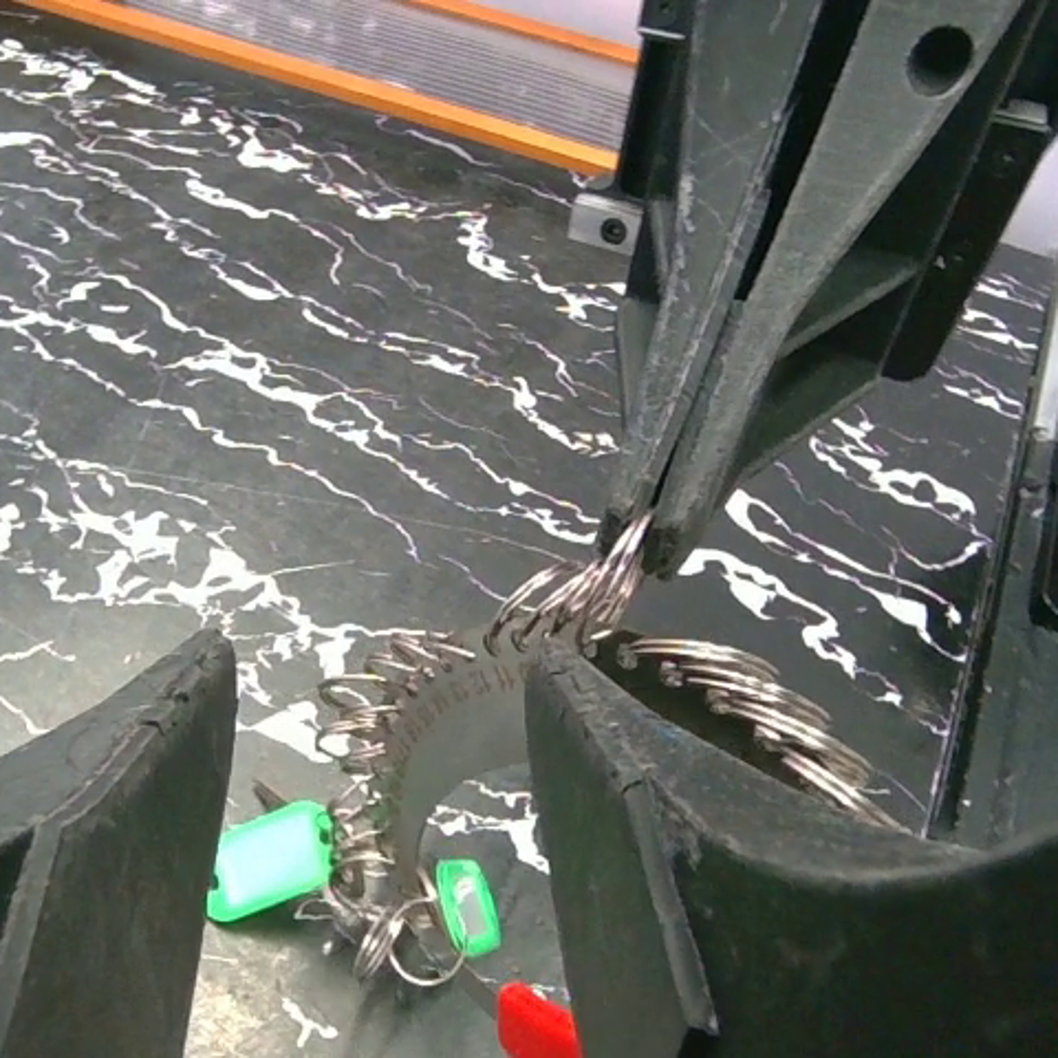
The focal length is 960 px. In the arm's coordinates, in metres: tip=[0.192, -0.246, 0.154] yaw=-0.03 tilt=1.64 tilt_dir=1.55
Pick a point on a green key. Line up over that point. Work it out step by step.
Green key: at (276, 849)
Going straight down, the gripper lands at: (314, 969)
Error right in the image ≈ -0.013 m
Error up in the image ≈ 0.024 m
Image right, in the arm's axes = (cos(yaw), sin(yaw)) = (cos(-0.03), sin(-0.03)) = (1.000, -0.030)
Image up, in the arm's axes = (-sin(yaw), cos(yaw)) = (0.030, 1.000)
Move = error right × image right + error up × image up = -0.013 × (1.000, -0.030) + 0.024 × (0.030, 1.000) = (-0.012, 0.024) m
Goal = tip + move = (0.192, -0.246) + (-0.012, 0.024) = (0.180, -0.222) m
Length of the move = √((-0.012)² + 0.024²) = 0.027 m
Lined up to begin with (within 0.02 m)? 0.027 ≥ 0.02, so no
